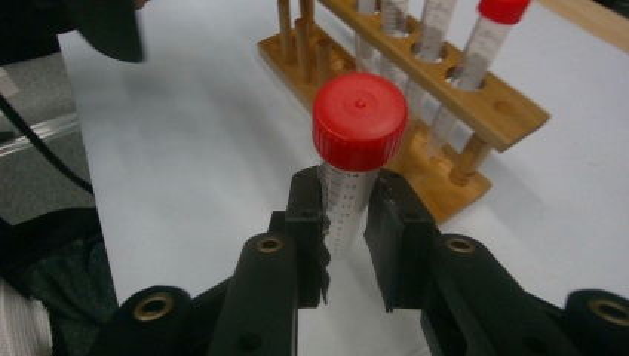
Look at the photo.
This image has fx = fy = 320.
1. Is a gripper opening of 4cm wide enough to fit around the red cap seen at (x=359, y=107)? True or false?
true
2. So to get the wooden rack seen at (x=301, y=54) to the red cap seen at (x=359, y=107), are we moving it closer to the camera or farther from the camera?
closer
